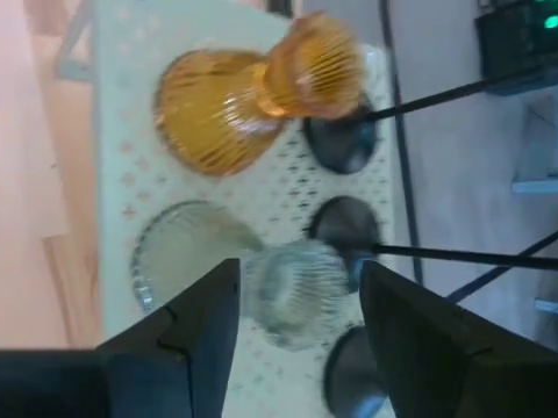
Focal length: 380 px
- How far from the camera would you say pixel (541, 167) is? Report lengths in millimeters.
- 3033 millimeters
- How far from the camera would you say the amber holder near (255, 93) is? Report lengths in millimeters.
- 169 millimeters
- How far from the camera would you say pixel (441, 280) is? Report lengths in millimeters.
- 2186 millimeters
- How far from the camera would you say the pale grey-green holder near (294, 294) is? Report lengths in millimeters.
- 151 millimeters
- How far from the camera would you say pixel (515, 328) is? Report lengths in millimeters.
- 2696 millimeters
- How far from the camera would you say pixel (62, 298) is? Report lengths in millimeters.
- 282 millimeters
